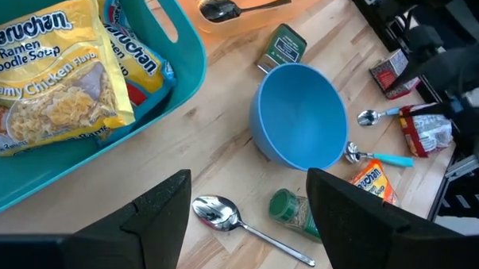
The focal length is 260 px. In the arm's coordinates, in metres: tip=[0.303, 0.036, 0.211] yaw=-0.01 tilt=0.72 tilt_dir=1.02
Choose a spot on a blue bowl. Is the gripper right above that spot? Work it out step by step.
Blue bowl: at (298, 115)
Where the gripper would land: (159, 194)
Offset right in the picture ≈ 0.208 m
Offset up in the picture ≈ 0.124 m
Picture right, in the arm's axes = (cos(yaw), sin(yaw)) = (cos(-0.01), sin(-0.01)) = (1.000, -0.010)
Picture up, in the arm's axes = (-sin(yaw), cos(yaw)) = (0.010, 1.000)
Move = offset right · picture right + offset up · picture up = 0.208 · (1.000, -0.010) + 0.124 · (0.010, 1.000) = (0.209, 0.122) m
Goal = tip + move = (0.303, 0.036) + (0.209, 0.122) = (0.512, 0.158) m
Length of the move = √(0.209² + 0.122²) = 0.242 m
Lined up (within 0.02 m)? 0.242 ≥ 0.02, so no
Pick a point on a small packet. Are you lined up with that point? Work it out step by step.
Small packet: at (370, 180)
Where the gripper would land: (159, 194)
Offset right in the picture ≈ 0.333 m
Offset up in the picture ≈ 0.023 m
Picture right, in the arm's axes = (cos(yaw), sin(yaw)) = (cos(-0.01), sin(-0.01)) = (1.000, -0.010)
Picture up, in the arm's axes = (-sin(yaw), cos(yaw)) = (0.010, 1.000)
Move = offset right · picture right + offset up · picture up = 0.333 · (1.000, -0.010) + 0.023 · (0.010, 1.000) = (0.333, 0.020) m
Goal = tip + move = (0.303, 0.036) + (0.333, 0.020) = (0.636, 0.056) m
Length of the move = √(0.333² + 0.020²) = 0.334 m
Lined up (within 0.02 m)? 0.334 ≥ 0.02, so no
